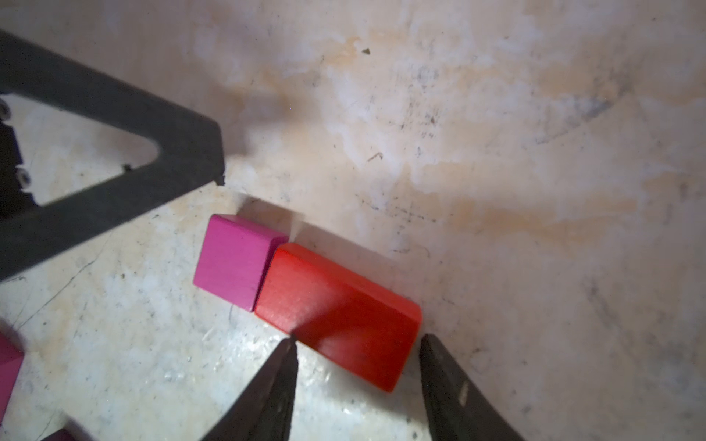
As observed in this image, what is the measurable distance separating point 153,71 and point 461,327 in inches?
7.64

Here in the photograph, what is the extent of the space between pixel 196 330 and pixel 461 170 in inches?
5.61

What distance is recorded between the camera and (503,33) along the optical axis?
97 mm

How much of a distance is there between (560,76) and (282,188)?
119mm

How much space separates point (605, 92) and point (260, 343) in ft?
0.553

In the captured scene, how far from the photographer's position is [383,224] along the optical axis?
105 millimetres

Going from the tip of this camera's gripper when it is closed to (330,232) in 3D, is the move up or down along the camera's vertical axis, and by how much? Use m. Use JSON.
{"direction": "up", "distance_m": 0.045}

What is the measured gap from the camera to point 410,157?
0.103m

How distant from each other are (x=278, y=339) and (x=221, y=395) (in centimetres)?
4.1

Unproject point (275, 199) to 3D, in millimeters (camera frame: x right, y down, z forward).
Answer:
(-37, -8, 116)

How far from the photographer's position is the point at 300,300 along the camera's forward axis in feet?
0.315

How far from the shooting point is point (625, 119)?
88 mm

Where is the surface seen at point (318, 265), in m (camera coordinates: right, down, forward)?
(-0.014, 0.017, 0.097)

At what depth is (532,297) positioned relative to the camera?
92 millimetres

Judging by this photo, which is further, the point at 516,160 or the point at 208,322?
the point at 208,322

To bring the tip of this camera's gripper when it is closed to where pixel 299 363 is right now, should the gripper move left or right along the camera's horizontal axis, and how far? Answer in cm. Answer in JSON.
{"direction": "left", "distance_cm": 2.5}

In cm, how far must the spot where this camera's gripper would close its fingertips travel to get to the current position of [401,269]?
3.7

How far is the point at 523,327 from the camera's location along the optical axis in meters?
0.093

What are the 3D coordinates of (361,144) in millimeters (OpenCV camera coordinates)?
(3, -30, 108)

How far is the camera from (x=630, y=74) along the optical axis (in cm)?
8.8

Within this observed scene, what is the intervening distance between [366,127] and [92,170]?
0.160 m

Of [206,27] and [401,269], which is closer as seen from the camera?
[401,269]

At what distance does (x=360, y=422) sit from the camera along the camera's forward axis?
10.4 cm

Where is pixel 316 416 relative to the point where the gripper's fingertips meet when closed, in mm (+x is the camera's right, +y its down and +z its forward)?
(-17, 31, 14)

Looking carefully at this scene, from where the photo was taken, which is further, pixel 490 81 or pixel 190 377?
pixel 190 377
